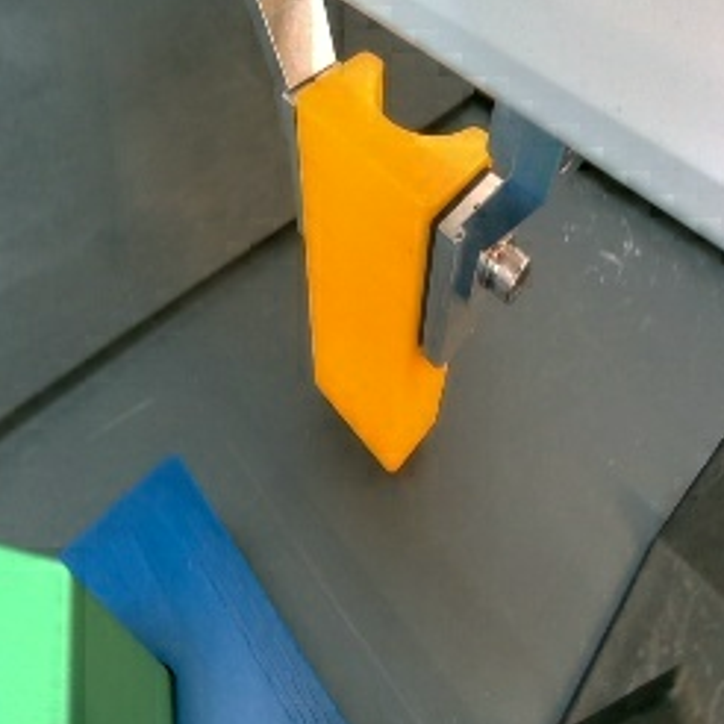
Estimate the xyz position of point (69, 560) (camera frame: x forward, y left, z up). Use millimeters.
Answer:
(123, 80, -41)

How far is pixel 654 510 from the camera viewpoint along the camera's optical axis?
0.186 m

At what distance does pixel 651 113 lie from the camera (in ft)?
0.205

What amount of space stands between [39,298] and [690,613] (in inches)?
10.78

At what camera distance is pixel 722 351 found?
0.228 meters

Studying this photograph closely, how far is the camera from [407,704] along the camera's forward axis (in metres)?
0.153

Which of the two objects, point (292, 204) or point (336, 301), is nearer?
point (336, 301)

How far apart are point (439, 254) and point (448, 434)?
10.6cm

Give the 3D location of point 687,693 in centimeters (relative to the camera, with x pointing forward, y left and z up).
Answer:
(8.9, -6.3, -4.8)

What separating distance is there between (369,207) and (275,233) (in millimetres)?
159

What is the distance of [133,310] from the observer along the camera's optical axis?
0.218 m

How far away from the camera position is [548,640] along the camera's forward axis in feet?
0.534

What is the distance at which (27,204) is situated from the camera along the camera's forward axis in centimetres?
19.6

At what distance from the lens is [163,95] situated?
22.2cm

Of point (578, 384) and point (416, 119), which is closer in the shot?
point (578, 384)

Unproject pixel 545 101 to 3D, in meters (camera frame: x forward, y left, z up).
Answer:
(0.072, -0.029, 0.031)

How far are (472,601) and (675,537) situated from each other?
0.079 meters

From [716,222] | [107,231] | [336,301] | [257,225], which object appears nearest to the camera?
[716,222]

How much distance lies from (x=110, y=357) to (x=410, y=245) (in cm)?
17.3

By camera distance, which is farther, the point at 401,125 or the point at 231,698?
the point at 401,125

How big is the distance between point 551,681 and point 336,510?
0.088 metres

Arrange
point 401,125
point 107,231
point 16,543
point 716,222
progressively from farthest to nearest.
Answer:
point 401,125, point 107,231, point 16,543, point 716,222

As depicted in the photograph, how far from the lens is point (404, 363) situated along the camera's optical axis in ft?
0.457
